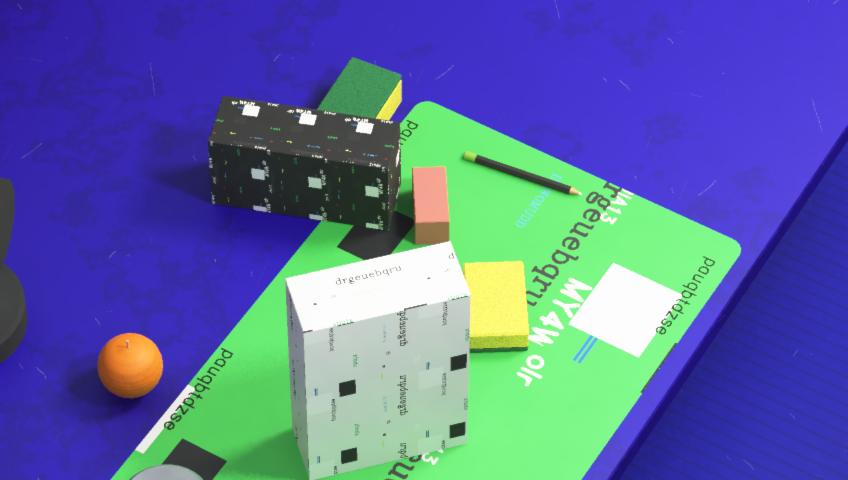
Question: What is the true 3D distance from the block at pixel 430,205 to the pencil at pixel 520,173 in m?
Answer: 0.11 m

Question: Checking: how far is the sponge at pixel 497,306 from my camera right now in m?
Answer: 3.18 m

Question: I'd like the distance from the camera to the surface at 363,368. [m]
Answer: 2.97 m

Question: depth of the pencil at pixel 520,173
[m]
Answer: 3.31 m

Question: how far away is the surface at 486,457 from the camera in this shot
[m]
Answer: 3.10 m

